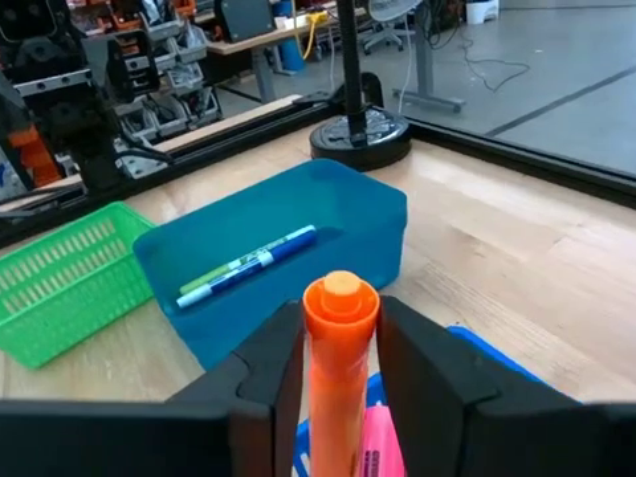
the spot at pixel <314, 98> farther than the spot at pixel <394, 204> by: 0.373 m.
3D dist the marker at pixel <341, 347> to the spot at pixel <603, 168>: 0.377 m.
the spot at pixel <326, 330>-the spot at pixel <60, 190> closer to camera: The spot at pixel <326, 330>.
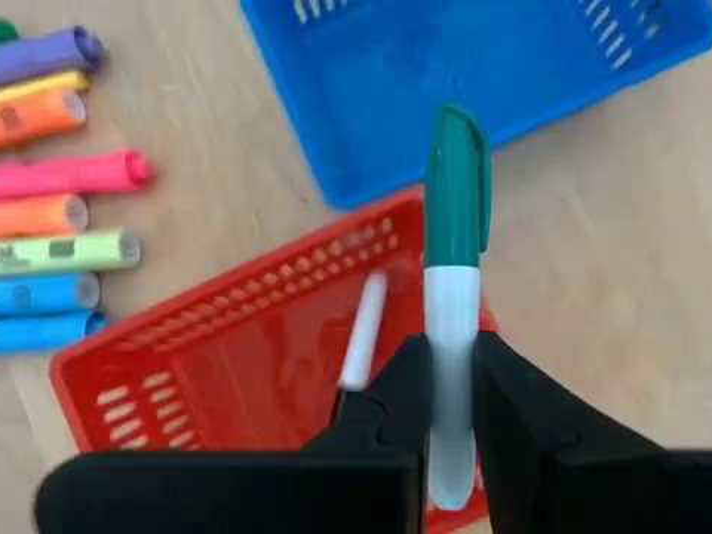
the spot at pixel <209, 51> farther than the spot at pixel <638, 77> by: 0.077 m.
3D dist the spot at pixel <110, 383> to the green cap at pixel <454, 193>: 0.162 m.
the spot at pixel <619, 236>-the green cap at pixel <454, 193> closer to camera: The green cap at pixel <454, 193>.
